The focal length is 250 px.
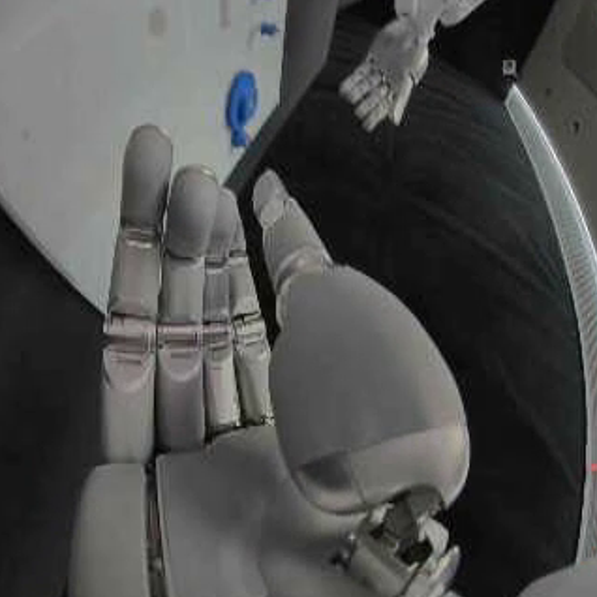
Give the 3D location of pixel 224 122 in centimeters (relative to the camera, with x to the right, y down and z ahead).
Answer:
(-8.6, -16.6, 25.9)

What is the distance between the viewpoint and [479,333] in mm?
851

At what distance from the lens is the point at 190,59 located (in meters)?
0.160

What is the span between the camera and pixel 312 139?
3.250 feet

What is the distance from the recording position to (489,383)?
78.2 centimetres

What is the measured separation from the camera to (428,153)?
1183 mm

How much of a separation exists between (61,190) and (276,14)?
0.323 m

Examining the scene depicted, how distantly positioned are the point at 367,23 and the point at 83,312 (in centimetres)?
298.0

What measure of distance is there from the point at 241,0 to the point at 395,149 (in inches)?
44.50

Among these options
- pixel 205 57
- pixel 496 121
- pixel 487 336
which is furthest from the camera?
pixel 496 121

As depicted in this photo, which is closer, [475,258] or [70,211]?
[70,211]

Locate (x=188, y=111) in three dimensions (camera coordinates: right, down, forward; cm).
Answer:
(-10.0, -13.7, 19.1)

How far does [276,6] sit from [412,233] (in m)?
0.849

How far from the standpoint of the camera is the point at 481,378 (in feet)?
2.575

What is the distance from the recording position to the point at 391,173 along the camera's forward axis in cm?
103.3

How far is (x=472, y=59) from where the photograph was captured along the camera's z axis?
6.298 ft

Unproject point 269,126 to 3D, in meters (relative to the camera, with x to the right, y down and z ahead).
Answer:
(-0.052, -0.257, 0.424)

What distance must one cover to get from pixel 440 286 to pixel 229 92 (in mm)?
904

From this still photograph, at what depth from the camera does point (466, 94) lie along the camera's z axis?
175.5cm

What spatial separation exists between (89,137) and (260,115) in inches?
11.79

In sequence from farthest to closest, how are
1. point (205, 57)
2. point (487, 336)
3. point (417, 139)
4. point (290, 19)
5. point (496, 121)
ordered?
point (496, 121) > point (417, 139) > point (487, 336) > point (290, 19) > point (205, 57)

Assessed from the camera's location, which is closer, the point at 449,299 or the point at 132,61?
the point at 132,61
